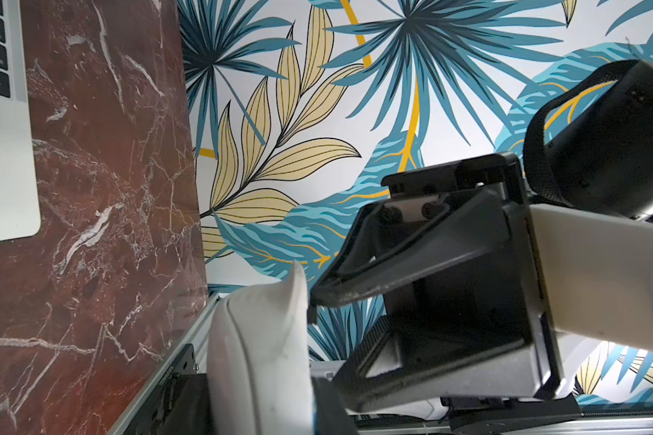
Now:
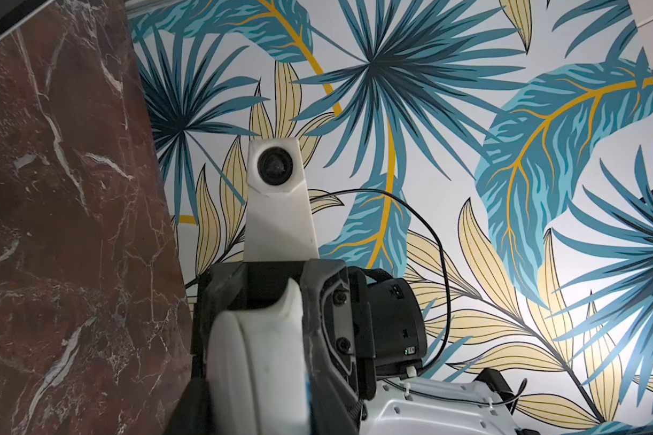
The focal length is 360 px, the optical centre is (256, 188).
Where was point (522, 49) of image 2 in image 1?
[563, 21]
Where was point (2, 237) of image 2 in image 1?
[54, 99]
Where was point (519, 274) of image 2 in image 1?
hidden
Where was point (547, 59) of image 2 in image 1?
[587, 35]
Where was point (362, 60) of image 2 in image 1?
[399, 14]
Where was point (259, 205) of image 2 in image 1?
moved
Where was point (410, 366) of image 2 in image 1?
moved
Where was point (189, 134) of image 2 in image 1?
[218, 69]
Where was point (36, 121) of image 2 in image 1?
[86, 7]
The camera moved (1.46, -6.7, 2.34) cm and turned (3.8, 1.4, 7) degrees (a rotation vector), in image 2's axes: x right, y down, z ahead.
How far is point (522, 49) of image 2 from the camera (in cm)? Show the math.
In image 1: (563, 21)
Lens distortion: small, but non-square pixels can throw off triangulation
Depth ≈ 69.3 cm
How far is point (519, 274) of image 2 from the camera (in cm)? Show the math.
In image 1: hidden, so can't triangulate
Depth ≈ 68.7 cm
